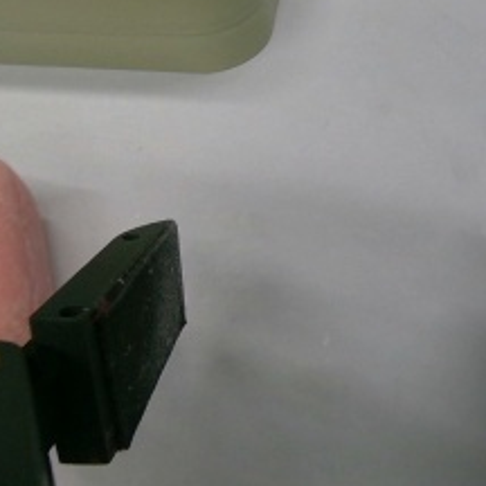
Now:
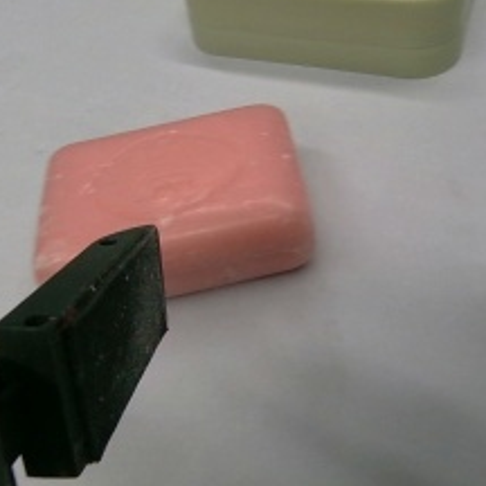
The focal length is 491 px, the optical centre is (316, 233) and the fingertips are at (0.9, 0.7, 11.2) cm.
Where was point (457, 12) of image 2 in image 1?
out of view
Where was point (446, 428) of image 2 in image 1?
out of view
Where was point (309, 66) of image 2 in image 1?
[81, 66]
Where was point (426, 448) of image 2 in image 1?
out of view
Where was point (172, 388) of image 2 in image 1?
out of view
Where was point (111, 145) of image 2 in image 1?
out of view
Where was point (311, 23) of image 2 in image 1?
[65, 12]
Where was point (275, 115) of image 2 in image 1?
out of view
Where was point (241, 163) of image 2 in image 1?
out of view
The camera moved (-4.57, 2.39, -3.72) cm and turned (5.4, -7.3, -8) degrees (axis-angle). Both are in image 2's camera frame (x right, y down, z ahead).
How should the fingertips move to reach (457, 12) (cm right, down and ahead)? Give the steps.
In image 1: out of view, so can't triangulate
Depth ≈ 18.3 cm
Right of the camera = (x − centre x) × depth / focal length = (457 − 316) × 18.3 / 491 = 5.3 cm
Down from the camera = (y − centre y) × depth / focal length = (12 − 233) × 18.3 / 491 = -8.2 cm
From the fingertips = (right, down, depth) − fingertips = (5.3, -8.2, 18.3) − (0.9, 0.7, 11.2) = (4.4, -8.9, 7.1) cm
Between the fingers? no
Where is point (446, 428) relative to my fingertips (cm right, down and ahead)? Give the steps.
In image 1: out of view, so can't triangulate
Depth ≈ 12.0 cm
Right of the camera = (x − centre x) × depth / focal length = (446 − 316) × 12.0 / 491 = 3.2 cm
Down from the camera = (y − centre y) × depth / focal length = (428 − 233) × 12.0 / 491 = 4.8 cm
From the fingertips = (right, down, depth) − fingertips = (3.2, 4.8, 12.0) − (0.9, 0.7, 11.2) = (2.3, 4.1, 0.8) cm
Between the fingers? no
